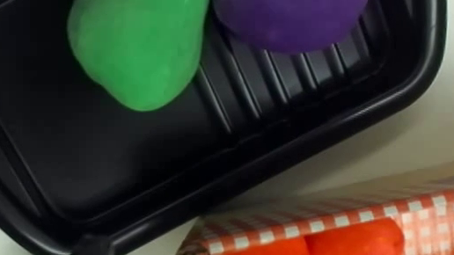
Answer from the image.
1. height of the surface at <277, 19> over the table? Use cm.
Its height is 6.1 cm.
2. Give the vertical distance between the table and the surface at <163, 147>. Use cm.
It's 0.0 cm up.
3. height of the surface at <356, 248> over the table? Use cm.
Its height is 5.3 cm.
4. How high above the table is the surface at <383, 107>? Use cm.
It's 3.2 cm up.
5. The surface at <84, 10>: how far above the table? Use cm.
It's 4.9 cm up.
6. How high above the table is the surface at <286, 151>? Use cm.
It's 3.1 cm up.
